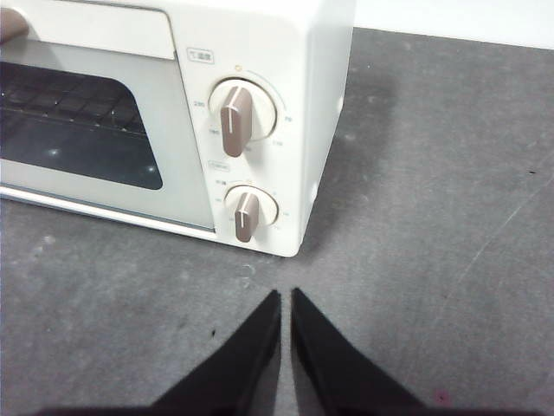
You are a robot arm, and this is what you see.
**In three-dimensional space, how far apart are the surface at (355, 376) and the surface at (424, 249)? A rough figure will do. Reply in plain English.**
A string stretched from the surface at (355, 376) to the surface at (424, 249) would measure 278 mm.

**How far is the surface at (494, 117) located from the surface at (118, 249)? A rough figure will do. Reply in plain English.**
The surface at (494, 117) and the surface at (118, 249) sit about 427 mm from each other.

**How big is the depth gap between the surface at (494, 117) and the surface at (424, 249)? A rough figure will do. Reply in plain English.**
The distance from the camera to the surface at (494, 117) exceeds that to the surface at (424, 249) by 125 mm.

